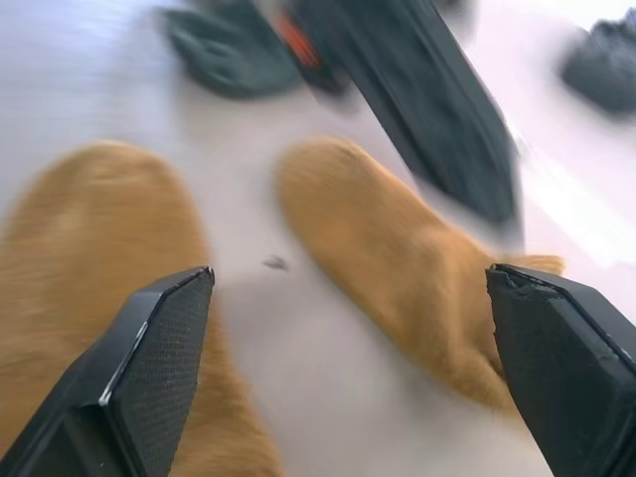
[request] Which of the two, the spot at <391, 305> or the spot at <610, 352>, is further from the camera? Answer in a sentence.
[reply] Between the spot at <391, 305> and the spot at <610, 352>, the greater distance from the camera belongs to the spot at <391, 305>.
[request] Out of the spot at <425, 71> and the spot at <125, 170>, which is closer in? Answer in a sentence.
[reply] Of the two, the spot at <425, 71> and the spot at <125, 170>, the one nearest the camera is the spot at <425, 71>.
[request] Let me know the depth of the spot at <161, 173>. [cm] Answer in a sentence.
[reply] Looking through the camera, the spot at <161, 173> is about 15.2 cm away.
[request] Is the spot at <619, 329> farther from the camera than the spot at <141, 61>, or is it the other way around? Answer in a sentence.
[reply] Of the two, the spot at <619, 329> and the spot at <141, 61>, the farther is the spot at <141, 61>.
